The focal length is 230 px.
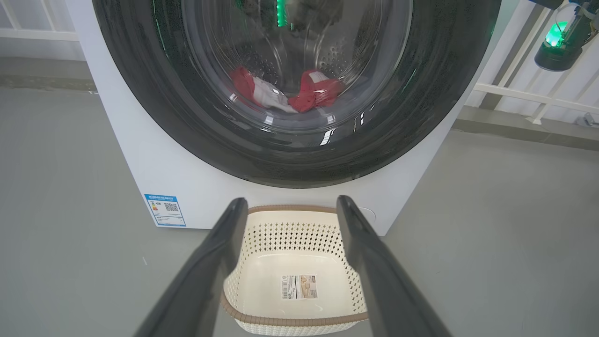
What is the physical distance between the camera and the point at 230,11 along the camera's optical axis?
0.296m

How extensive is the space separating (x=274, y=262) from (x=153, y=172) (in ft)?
1.015

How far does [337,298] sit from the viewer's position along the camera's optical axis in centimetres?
48.0

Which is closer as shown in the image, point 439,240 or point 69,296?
point 69,296

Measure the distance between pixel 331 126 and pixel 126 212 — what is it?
0.494m

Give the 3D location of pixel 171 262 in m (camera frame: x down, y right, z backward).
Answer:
(0.172, -0.260, -0.453)

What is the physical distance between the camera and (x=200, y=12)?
0.913ft

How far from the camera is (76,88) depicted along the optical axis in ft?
2.668

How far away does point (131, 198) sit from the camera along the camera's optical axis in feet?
1.766

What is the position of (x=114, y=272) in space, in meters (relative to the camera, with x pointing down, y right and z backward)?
(0.178, -0.348, -0.414)

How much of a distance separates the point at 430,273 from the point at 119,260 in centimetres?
72.2

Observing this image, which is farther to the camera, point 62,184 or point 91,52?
point 62,184

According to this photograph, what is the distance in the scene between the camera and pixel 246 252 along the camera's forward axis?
1.611ft

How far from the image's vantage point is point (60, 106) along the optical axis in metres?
0.746

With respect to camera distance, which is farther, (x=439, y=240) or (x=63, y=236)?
(x=439, y=240)

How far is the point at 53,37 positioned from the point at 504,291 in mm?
1729

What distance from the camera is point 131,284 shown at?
15.97 inches
